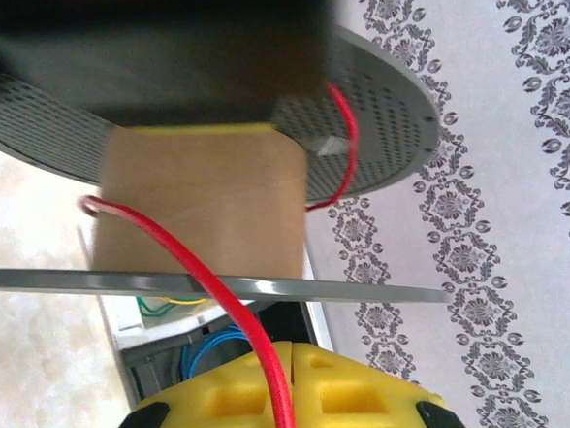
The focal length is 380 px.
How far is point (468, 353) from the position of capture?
1.392ft

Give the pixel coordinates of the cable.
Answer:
[186,262]

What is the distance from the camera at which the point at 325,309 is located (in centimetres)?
56.3

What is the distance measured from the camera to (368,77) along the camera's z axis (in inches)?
4.30

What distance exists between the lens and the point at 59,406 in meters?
0.311

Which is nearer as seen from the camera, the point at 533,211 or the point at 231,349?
the point at 533,211

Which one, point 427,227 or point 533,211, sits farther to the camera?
point 427,227

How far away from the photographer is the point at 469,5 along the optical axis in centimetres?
37.7

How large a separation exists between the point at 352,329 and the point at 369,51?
488 mm

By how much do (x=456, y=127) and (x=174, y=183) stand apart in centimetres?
36.0

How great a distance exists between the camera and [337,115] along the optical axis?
131mm

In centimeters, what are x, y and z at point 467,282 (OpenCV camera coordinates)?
(20.1, 7.6, 41.5)

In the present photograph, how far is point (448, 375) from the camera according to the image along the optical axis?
0.444 metres

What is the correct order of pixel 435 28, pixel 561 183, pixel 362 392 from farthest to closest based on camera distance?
pixel 435 28 > pixel 561 183 > pixel 362 392

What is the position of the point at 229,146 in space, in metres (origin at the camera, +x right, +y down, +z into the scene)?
(-0.019, -0.024, 0.133)

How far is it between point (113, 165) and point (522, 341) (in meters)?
0.419

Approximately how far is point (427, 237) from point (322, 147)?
323mm

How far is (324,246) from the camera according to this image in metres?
0.550

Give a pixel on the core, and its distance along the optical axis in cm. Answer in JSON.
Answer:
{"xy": [201, 204], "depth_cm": 12.7}
